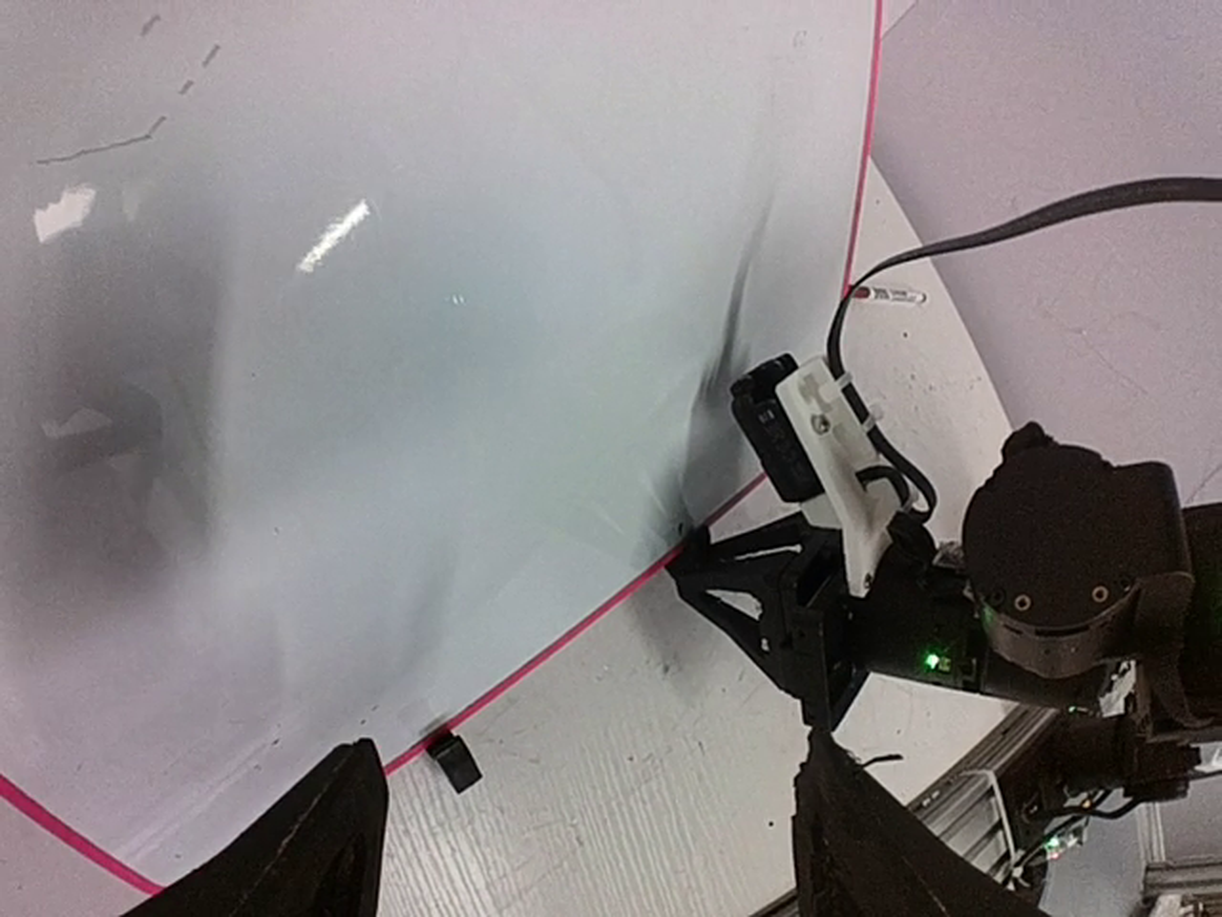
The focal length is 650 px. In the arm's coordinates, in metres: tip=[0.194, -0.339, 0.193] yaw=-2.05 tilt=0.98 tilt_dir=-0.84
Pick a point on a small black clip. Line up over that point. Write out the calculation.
Small black clip: pixel (447, 749)
Spot straight below the gripper: (395, 744)
Error right in the picture ≈ 0.024 m
Error up in the picture ≈ -0.001 m
Picture right, in the arm's axes = (cos(yaw), sin(yaw)) = (cos(-2.05), sin(-2.05)) = (-0.461, -0.887)
Picture up, in the arm's axes = (-sin(yaw), cos(yaw)) = (0.887, -0.461)
Move = error right · picture right + error up · picture up = 0.024 · (-0.461, -0.887) + (-0.001) · (0.887, -0.461) = (-0.012, -0.021) m
Goal = tip + move = (0.194, -0.339) + (-0.012, -0.021) = (0.182, -0.360) m
Distance to move = √((-0.012)² + (-0.021)²) = 0.024 m
Lined up before the move (within 0.02 m)? 0.024 ≥ 0.02, so no
